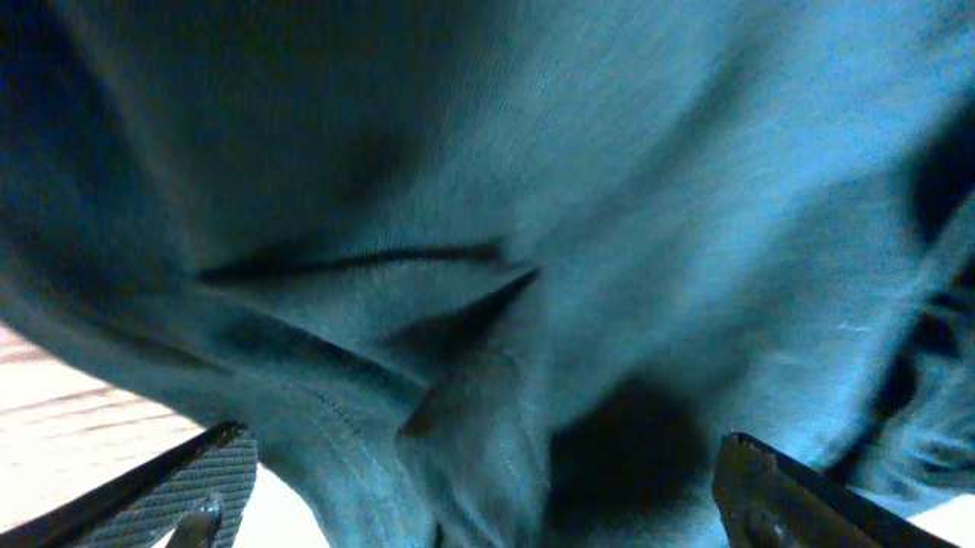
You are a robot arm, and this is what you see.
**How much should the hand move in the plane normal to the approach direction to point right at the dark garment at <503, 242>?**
0.2 inches right, 1.1 inches up

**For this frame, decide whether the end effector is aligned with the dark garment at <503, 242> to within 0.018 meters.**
no

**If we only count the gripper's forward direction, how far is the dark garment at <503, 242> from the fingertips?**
~1.4 inches

